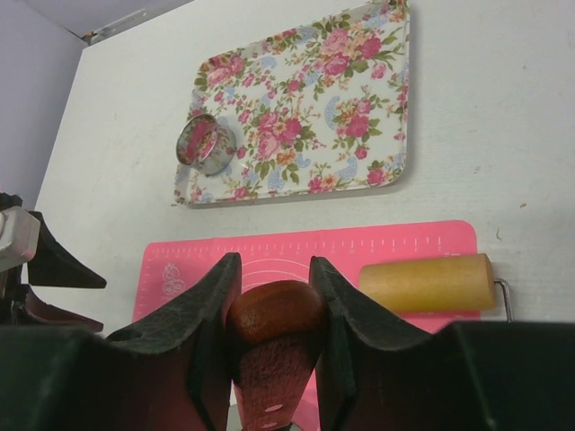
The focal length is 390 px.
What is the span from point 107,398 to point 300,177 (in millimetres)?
381

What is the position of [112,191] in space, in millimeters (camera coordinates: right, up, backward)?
(-271, 37, -600)

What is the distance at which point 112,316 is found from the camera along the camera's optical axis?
518 mm

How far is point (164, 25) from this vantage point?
0.657 metres

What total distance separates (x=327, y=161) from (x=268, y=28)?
232mm

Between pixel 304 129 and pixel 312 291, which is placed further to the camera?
pixel 304 129

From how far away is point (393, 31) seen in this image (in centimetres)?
40.2

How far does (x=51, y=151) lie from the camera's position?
0.804m

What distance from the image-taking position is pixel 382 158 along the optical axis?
0.369m

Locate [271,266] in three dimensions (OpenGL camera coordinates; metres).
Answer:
(-0.016, -0.052, -0.403)

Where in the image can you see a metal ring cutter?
(205,145)

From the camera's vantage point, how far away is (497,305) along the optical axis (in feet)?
0.941

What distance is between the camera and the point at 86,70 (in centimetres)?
77.1

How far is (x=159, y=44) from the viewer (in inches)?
25.56

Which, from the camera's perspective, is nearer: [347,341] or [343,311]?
[347,341]

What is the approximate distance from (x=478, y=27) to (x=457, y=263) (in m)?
0.229

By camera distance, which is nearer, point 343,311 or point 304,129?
point 343,311

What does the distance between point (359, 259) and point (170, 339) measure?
0.300m
